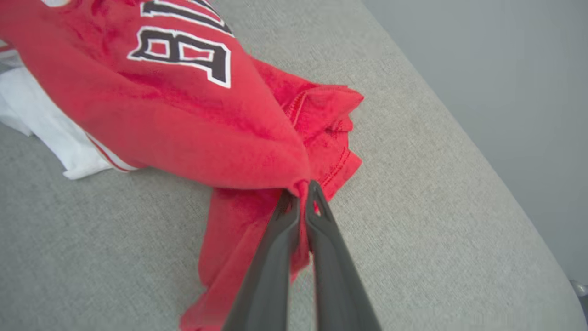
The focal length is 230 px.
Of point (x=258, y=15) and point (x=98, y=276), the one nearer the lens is point (x=98, y=276).
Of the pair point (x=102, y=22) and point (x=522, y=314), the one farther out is point (x=522, y=314).
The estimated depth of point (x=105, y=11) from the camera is 6.0 inches.
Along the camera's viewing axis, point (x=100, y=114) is 5.0 inches out.
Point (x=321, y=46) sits 9.1 inches from the camera.
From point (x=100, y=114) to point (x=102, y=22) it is 3.2 inches.
